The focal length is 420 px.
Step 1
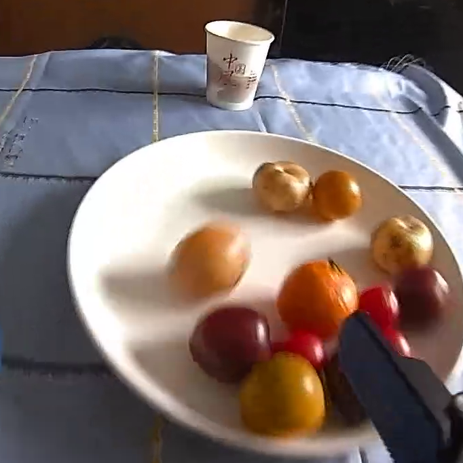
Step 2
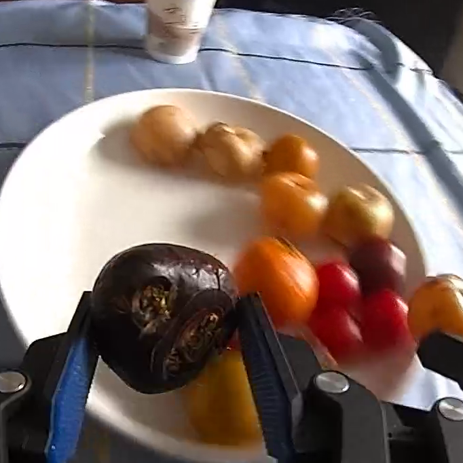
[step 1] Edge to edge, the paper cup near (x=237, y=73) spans 62 mm.
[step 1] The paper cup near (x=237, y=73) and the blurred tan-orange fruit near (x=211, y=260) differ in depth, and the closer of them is the blurred tan-orange fruit.
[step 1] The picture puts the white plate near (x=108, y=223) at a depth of 261 mm.
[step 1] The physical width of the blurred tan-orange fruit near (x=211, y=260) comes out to 48 mm.
